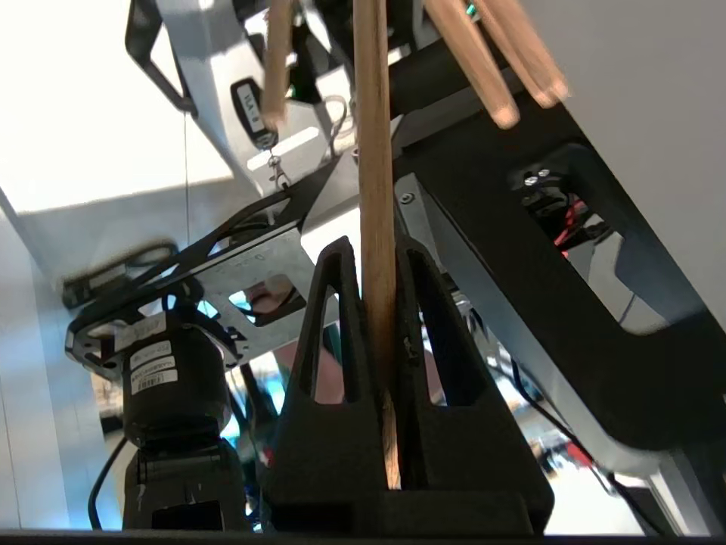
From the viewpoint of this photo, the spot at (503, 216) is 13 in away.
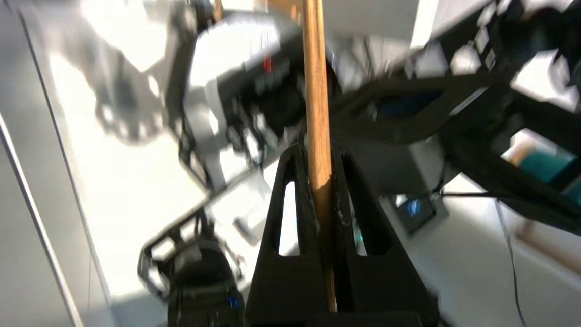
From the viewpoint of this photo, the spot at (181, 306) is 15 in away.
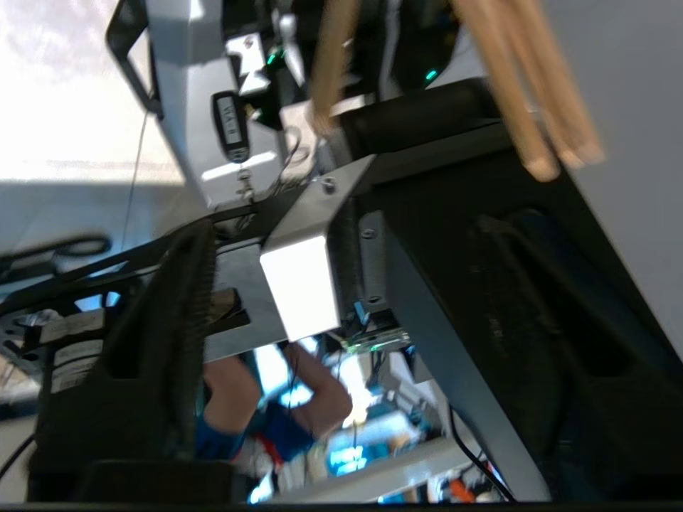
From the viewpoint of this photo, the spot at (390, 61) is 25 in away.
